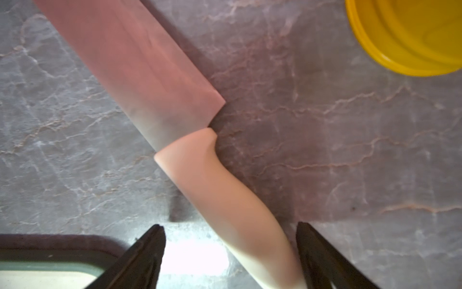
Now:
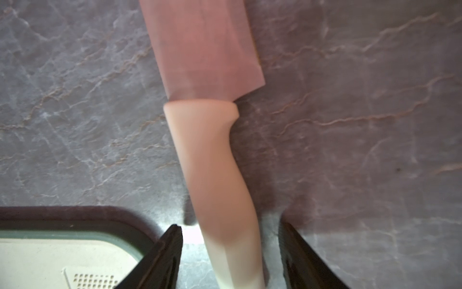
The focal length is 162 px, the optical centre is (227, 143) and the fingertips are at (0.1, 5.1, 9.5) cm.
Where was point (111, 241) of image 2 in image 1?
[93, 272]
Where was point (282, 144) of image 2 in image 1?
[261, 183]
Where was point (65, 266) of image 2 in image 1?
out of view
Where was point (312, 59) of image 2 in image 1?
[285, 116]
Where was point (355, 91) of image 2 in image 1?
[319, 144]
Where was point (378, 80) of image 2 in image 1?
[336, 136]
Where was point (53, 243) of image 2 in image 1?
[27, 274]
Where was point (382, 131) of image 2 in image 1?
[340, 176]
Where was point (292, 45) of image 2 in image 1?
[270, 104]
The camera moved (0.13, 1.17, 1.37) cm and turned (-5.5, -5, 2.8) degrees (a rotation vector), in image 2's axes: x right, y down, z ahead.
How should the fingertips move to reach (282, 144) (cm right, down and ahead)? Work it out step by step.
Match in image 1: (261, 183)
Lens distortion: small, but non-square pixels can throw off triangulation
Estimated depth ≈ 8.7 cm
Right of the camera = (x - centre x) * depth / focal length = (282 - 227) * 8.7 / 162 = 3.0 cm
Down from the camera = (y - centre y) * depth / focal length = (144 - 143) * 8.7 / 162 = 0.1 cm
From the fingertips = (right, down, depth) - fingertips = (3.0, 0.1, 8.7) - (0.1, 5.1, 9.5) = (2.9, -5.0, -0.8) cm
Is that point where the fingertips would close? no
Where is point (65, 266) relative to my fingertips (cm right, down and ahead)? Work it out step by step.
Match in image 1: out of view, so can't triangulate
Estimated depth ≈ 11.4 cm
Right of the camera ≈ -11.5 cm
Down from the camera ≈ 8.1 cm
From the fingertips = (right, down, depth) - fingertips = (-11.5, 8.1, 11.4) - (0.1, 5.1, 9.5) = (-11.6, 3.0, 1.9) cm
Is that point where the fingertips would close? no
